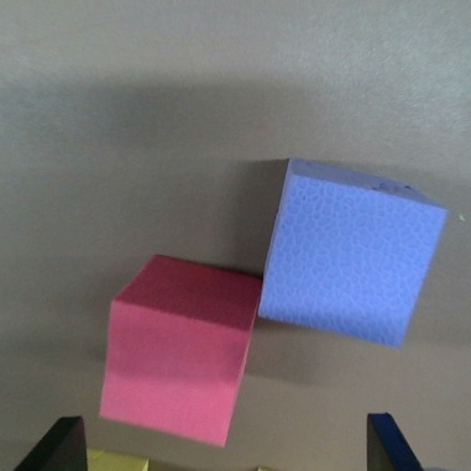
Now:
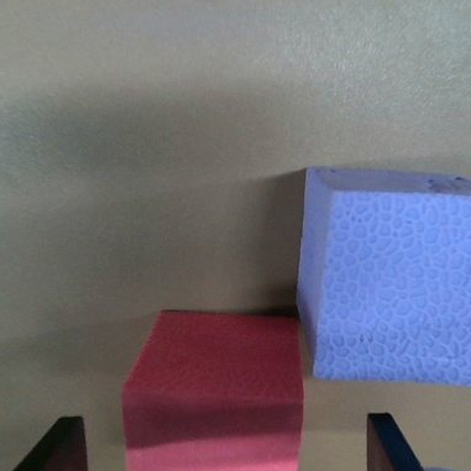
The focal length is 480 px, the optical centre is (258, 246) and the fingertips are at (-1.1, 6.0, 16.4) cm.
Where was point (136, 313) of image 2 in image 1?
[135, 253]
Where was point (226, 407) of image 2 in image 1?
[188, 327]
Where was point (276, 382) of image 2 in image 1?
[231, 317]
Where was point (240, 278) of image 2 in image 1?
[222, 239]
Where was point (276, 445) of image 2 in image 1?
[222, 364]
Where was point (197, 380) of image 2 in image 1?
[170, 304]
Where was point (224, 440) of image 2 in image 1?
[183, 353]
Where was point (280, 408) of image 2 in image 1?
[229, 335]
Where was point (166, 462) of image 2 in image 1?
[136, 364]
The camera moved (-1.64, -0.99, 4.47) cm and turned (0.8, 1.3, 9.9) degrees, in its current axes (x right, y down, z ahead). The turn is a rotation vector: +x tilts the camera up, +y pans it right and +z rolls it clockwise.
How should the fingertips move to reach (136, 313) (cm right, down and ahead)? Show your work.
In image 1: (135, 253)
Lens distortion: small
Corrected for the turn = (135, 253) rotated by (-0.8, -1.3, -9.9) degrees = (127, 282)
Parallax in y = 282 - 313 = -31 px
Pixels from centre = 282 - 246 = 36 px
Depth = (focal length * move down - pixels from centre * move ahead) / parallax = (480 * (-0.99) - 36 * 4.47) / (-31) = (-475.2 - 160.92) / (-31) = -636.12 / (-31) = 20.5 cm
Right of the camera = (x - centre x) * depth / focal length = (136 - 258) * 20.5 / 480 = -5.2 cm
Down from the camera = (y - centre y) * depth / focal length = (313 - 246) * 20.5 / 480 = 2.9 cm
From the fingertips = (right, down, depth) - fingertips = (-5.2, 2.9, 20.5) - (-1.1, 6.0, 16.4) = (-4.1, -3.1, 4.1) cm
Would closing now pinch that exact spot? no
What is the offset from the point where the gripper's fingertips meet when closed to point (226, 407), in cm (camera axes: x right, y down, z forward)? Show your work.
In image 1: (188, 327)
Lens distortion: small
Corrected for the turn = (188, 327) rotated by (-0.8, -1.3, -9.9) degrees = (192, 346)
Parallax in y = 346 - 407 = -61 px
Pixels from centre = 346 - 246 = 100 px
Depth = (focal length * move down - pixels from centre * move ahead) / parallax = (480 * (-0.99) - 100 * 4.47) / (-61) = (-475.2 - 447) / (-61) = -922.2 / (-61) = 15.1 cm
Right of the camera = (x - centre x) * depth / focal length = (226 - 258) * 15.1 / 480 = -1.0 cm
Down from the camera = (y - centre y) * depth / focal length = (407 - 246) * 15.1 / 480 = 5.1 cm
From the fingertips = (right, down, depth) - fingertips = (-1.0, 5.1, 15.1) - (-1.1, 6.0, 16.4) = (0.1, -0.9, -1.3) cm
Would closing now pinch that exact spot? maybe
